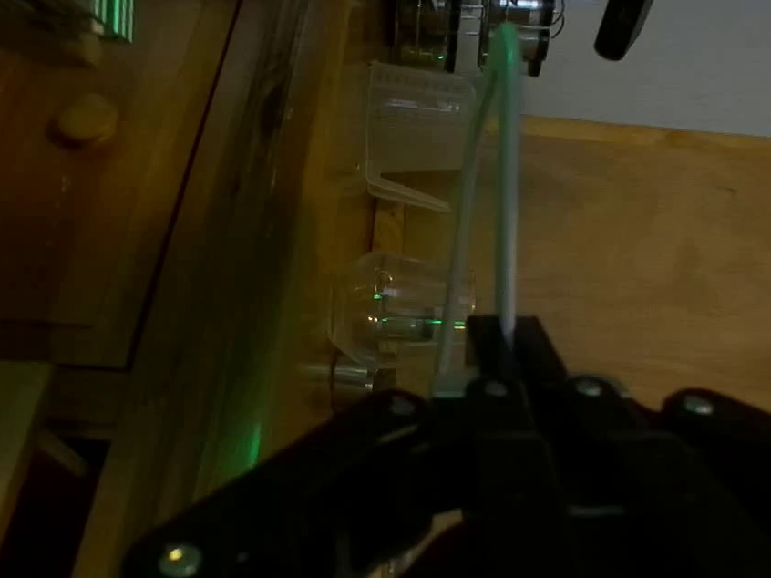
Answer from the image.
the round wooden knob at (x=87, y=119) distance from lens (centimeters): 50.7
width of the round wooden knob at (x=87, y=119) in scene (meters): 0.045
